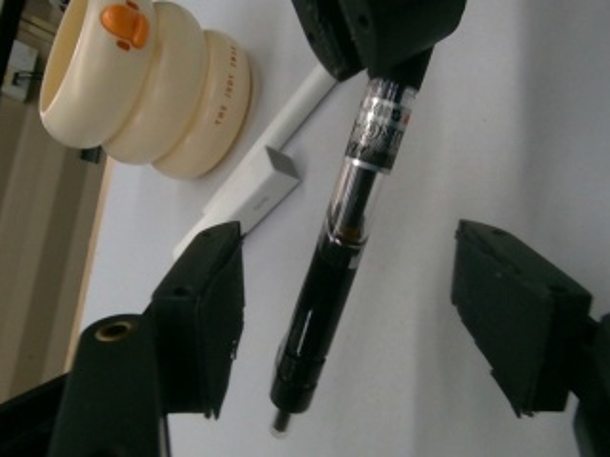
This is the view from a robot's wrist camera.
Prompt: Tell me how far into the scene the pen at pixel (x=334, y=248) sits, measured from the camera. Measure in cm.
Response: 10.0

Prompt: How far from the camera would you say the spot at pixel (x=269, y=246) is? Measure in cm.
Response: 22.3

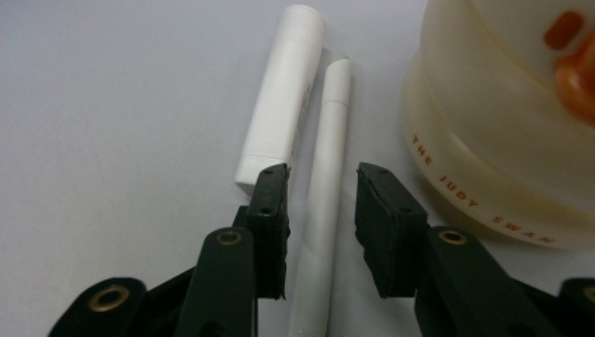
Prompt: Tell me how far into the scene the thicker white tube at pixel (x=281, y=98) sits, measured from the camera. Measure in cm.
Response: 12.6

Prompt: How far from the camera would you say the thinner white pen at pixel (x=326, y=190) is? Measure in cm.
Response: 11.9

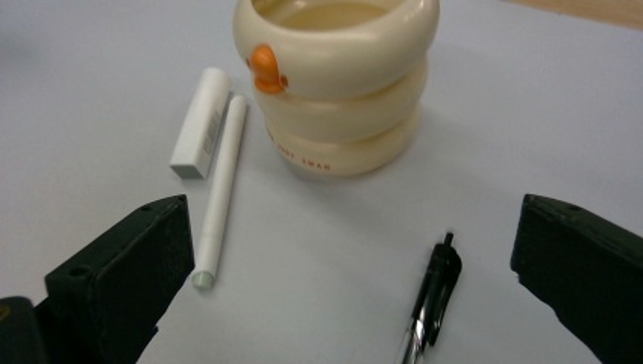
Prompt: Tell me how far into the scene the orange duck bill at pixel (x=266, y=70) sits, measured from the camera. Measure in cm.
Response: 14.4

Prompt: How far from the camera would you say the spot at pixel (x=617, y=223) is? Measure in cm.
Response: 17.9

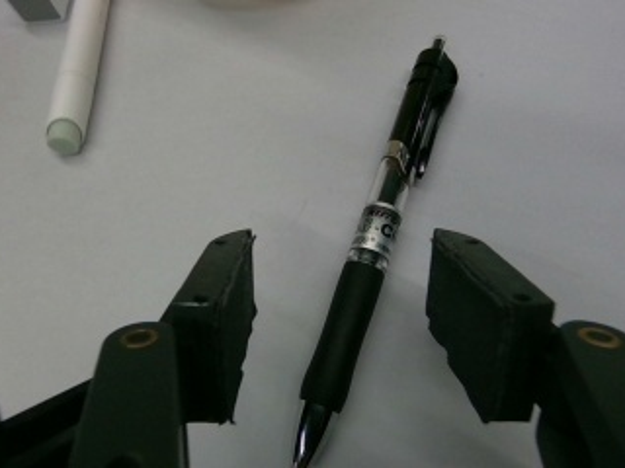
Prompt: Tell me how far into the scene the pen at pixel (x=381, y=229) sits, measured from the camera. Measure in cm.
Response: 12.3

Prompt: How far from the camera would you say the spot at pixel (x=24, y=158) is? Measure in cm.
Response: 15.1

